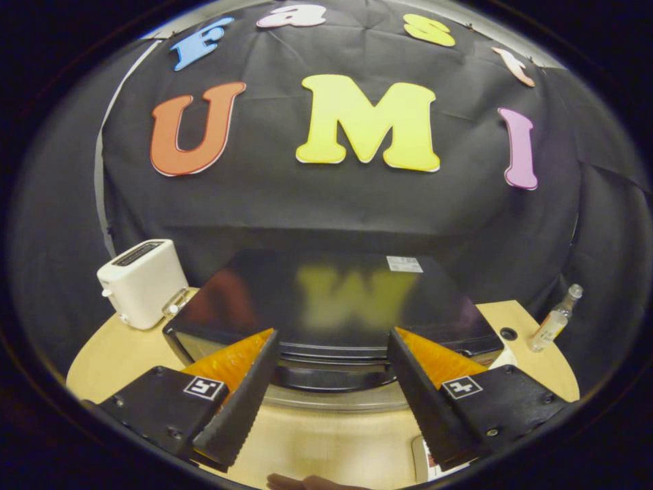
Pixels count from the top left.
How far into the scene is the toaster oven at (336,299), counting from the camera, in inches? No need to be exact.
9 in
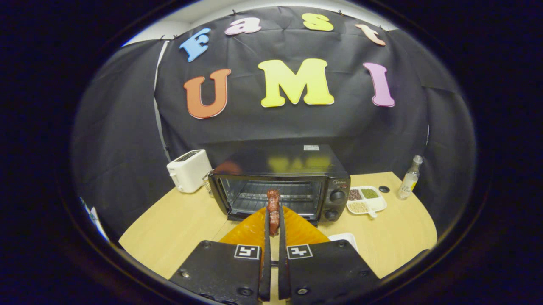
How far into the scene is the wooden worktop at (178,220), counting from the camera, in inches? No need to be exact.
13 in
